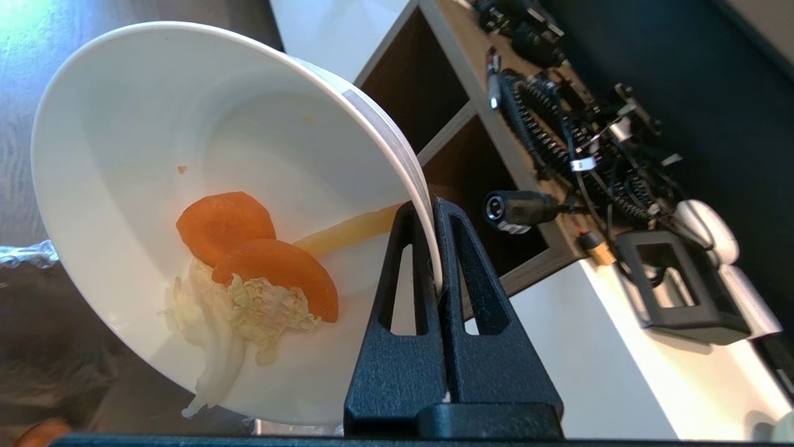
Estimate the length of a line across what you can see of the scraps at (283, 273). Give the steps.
Real size ≈ 4.3 cm
Edge pixels: (227, 253), (336, 293)
Size in the image = √((336 - 227)² + (293 - 253)²) = 116 px
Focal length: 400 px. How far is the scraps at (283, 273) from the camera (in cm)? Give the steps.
Depth = focal length × real size / size in the image = 400 × 4.3 / 116 = 14.8 cm
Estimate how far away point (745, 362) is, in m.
0.43
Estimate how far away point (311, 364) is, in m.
0.15
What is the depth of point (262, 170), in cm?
14.3
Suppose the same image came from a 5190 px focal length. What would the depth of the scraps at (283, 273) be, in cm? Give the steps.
Depth = focal length × real size / size in the image = 5190 × 4.3 / 116 = 192.4 cm
